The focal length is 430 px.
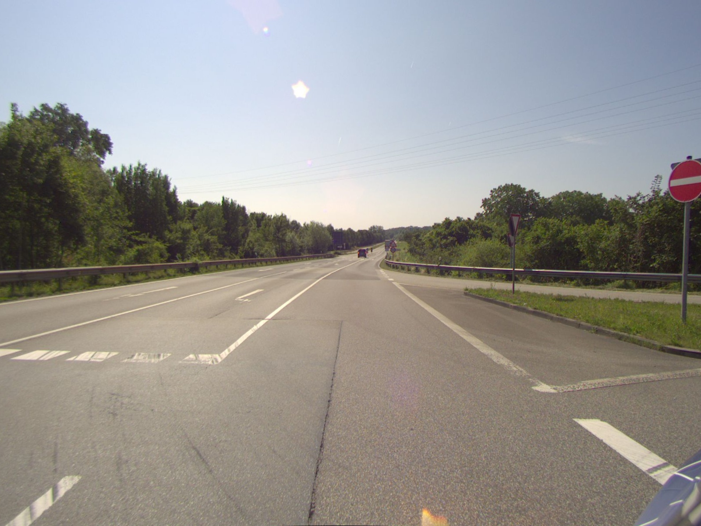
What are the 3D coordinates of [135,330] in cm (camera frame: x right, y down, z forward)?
(-390, 117, 780)

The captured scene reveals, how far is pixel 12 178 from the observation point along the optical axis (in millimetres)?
17327

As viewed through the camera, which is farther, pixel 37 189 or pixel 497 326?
pixel 37 189

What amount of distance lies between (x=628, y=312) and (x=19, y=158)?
20.8 m

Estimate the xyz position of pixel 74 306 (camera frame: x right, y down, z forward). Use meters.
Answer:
(-6.99, 1.05, 10.84)

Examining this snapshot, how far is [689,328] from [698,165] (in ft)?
9.26

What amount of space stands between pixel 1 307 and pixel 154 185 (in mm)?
42453

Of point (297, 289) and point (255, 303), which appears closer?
point (255, 303)

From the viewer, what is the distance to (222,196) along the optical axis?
74.4m

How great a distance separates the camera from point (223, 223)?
68431 mm

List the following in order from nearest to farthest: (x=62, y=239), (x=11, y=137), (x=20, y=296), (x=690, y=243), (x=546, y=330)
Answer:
(x=546, y=330)
(x=20, y=296)
(x=11, y=137)
(x=62, y=239)
(x=690, y=243)

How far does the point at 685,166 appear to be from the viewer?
819 centimetres

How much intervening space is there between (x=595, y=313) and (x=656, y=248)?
749 inches

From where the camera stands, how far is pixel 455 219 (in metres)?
60.2

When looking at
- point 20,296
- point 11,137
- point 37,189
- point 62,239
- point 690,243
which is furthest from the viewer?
point 690,243

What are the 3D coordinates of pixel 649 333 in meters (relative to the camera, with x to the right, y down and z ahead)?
(5.04, 1.14, 7.49)

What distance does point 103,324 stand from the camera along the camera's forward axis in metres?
8.28

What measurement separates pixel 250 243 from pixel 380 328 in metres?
69.0

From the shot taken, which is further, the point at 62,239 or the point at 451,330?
the point at 62,239

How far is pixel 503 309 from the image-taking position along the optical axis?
37.9 feet

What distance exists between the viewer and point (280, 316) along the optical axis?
9.74 metres

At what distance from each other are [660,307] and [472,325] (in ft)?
17.4

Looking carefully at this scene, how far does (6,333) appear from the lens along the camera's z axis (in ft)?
23.8
